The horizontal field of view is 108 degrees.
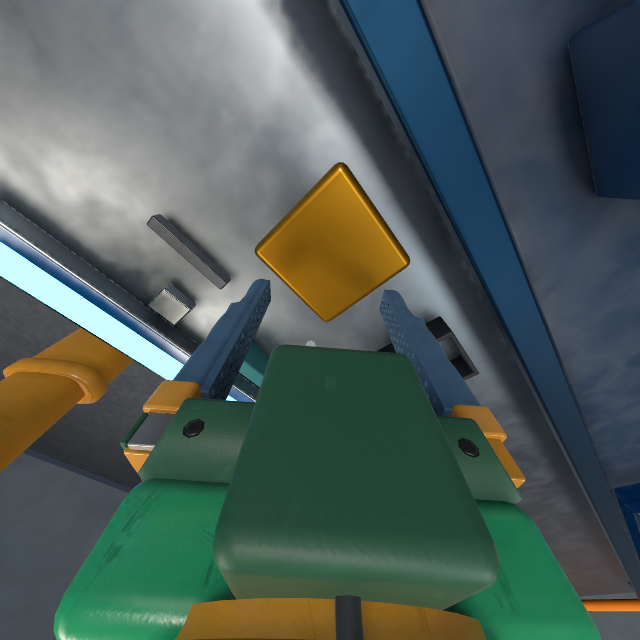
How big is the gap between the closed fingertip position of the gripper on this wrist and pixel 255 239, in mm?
115

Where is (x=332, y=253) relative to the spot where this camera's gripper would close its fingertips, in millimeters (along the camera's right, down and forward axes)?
(5, -32, 6)

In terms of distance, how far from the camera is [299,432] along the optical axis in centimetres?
3.4

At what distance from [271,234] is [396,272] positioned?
0.100m

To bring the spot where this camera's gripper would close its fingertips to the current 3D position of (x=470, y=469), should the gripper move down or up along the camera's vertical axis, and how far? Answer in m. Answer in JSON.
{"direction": "down", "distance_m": 0.052}

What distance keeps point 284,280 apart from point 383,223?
86 millimetres

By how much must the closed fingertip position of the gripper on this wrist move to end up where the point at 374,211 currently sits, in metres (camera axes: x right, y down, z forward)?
(0.033, -0.057, -0.009)

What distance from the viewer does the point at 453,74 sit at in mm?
135

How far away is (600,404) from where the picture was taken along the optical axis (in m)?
0.280

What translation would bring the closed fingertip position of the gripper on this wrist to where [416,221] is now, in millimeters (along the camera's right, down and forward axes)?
(87, -76, 52)

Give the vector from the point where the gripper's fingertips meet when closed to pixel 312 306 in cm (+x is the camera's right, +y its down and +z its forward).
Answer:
(-1.1, 0.6, 3.1)

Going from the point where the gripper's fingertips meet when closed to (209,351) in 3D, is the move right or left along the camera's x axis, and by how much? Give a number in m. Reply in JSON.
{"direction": "left", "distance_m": 0.049}

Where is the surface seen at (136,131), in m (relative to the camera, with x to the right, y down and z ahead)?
(-0.152, -0.156, 0.190)

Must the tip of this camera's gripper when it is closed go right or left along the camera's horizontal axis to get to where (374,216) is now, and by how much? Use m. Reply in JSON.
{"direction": "right", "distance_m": 0.033}

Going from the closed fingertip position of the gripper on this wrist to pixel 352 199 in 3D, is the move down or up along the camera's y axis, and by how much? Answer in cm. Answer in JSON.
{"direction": "up", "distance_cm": 6.2}

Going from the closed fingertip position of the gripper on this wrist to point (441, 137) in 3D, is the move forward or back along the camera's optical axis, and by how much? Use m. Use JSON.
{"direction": "back", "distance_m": 0.031}

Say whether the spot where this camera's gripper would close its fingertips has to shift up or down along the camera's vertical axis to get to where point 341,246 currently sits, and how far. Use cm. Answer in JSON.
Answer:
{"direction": "up", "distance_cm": 3.6}

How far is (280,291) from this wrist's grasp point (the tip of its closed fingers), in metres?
0.109

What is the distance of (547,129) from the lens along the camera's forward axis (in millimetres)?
147

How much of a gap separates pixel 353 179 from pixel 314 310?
10.1 cm
